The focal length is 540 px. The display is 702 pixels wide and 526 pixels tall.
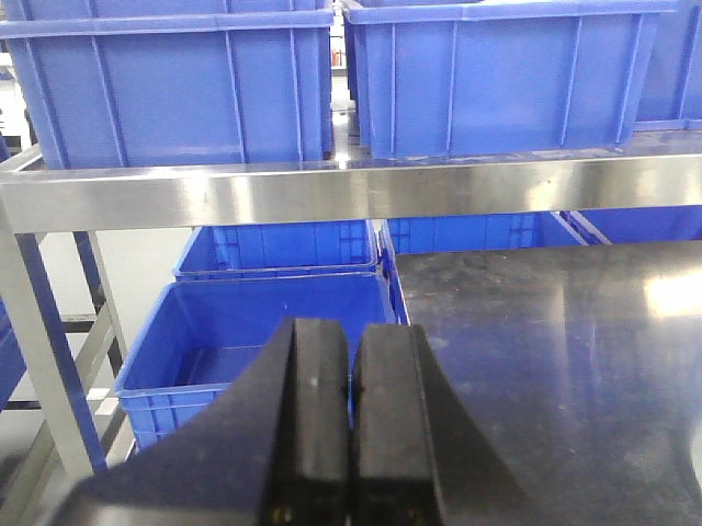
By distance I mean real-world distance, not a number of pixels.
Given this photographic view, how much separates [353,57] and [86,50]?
0.303m

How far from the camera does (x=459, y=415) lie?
8.6 centimetres

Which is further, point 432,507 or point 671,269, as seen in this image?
point 671,269

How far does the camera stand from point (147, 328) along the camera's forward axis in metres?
0.921

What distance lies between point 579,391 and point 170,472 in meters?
0.405

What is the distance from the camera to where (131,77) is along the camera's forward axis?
574 millimetres

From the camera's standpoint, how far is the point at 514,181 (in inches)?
22.94

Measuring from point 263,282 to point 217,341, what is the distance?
0.162 meters

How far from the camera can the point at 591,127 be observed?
63.4 cm

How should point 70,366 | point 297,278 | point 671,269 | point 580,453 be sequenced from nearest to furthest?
point 580,453, point 671,269, point 70,366, point 297,278

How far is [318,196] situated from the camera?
0.587 metres

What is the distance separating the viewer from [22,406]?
125.6 centimetres

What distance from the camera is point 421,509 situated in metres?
0.069

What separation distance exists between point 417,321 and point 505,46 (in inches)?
12.53

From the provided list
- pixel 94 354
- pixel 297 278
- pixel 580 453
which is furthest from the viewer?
pixel 94 354

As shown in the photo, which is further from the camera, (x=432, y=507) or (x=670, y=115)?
(x=670, y=115)

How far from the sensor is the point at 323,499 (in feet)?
0.257

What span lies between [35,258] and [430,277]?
0.449 m

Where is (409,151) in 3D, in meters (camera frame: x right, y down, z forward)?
(0.084, -0.101, 0.633)

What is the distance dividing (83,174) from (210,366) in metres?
0.563

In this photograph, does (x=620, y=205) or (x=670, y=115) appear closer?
(x=620, y=205)

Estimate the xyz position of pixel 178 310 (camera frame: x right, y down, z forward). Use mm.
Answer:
(-308, 140, 1048)

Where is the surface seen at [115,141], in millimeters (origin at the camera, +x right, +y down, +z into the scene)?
(-244, -106, 598)
